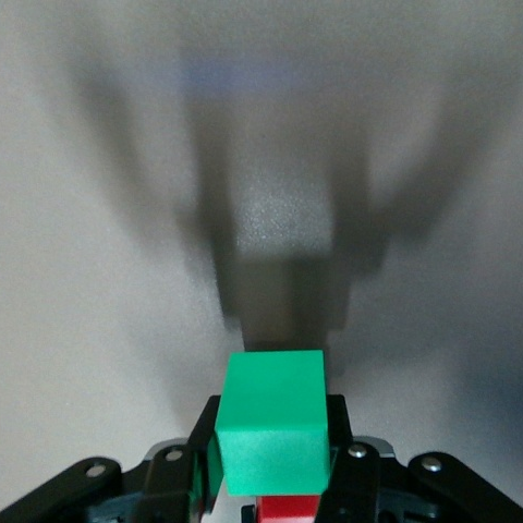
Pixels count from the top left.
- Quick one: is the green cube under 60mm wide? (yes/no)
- Yes.
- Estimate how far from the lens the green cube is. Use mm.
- 126mm.
